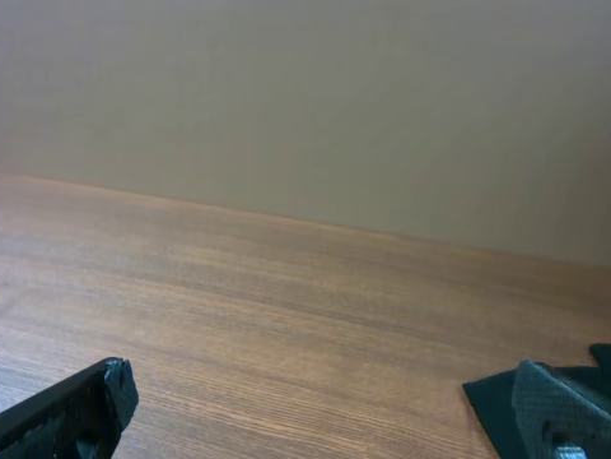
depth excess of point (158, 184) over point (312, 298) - 0.229 metres.
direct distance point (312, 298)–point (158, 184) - 0.371 metres.
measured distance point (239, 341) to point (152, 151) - 0.402 metres.
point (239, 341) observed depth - 0.390 metres.
